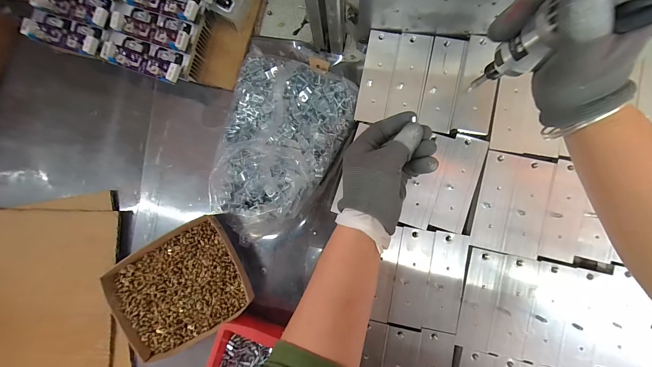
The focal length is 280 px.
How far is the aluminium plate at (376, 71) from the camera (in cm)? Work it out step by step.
Endpoints: (385, 32), (368, 122)
Actual span ≈ 12.2 cm
Span in pixels = √((385 - 368)² + (122 - 32)²) = 92 px
Depth = focal length × actual span / span in pixels = 280 × 12.2 / 92 = 37.1 cm
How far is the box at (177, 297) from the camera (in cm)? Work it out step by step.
Endpoints: (119, 323), (237, 256)
Actual span ≈ 19.2 cm
Span in pixels = √((237 - 119)² + (323 - 256)²) = 136 px
Depth = focal length × actual span / span in pixels = 280 × 19.2 / 136 = 39.5 cm
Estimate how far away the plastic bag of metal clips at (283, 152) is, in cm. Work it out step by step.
Endpoints: (305, 45), (247, 242)
Actual span ≈ 27.7 cm
Span in pixels = √((305 - 247)² + (242 - 45)²) = 205 px
Depth = focal length × actual span / span in pixels = 280 × 27.7 / 205 = 37.8 cm
